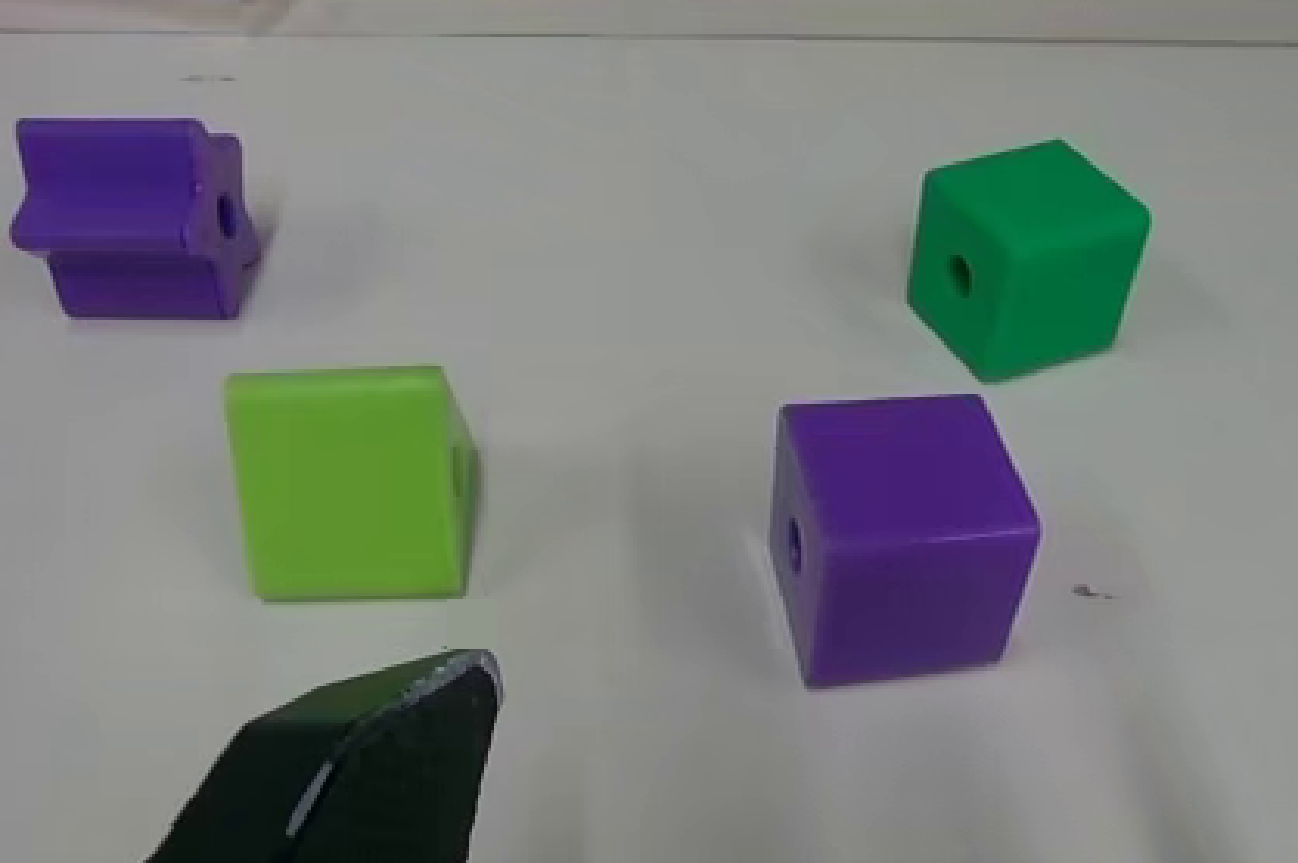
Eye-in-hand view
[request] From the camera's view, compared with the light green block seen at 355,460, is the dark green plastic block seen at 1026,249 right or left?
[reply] right
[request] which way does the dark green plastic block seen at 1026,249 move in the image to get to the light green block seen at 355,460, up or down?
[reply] down
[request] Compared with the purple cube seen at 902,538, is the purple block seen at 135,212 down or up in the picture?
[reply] up
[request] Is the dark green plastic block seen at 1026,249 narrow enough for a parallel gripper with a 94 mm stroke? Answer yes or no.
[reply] yes
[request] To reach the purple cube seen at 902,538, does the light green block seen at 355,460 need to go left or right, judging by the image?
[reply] right
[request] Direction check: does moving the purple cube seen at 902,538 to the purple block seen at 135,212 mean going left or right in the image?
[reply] left
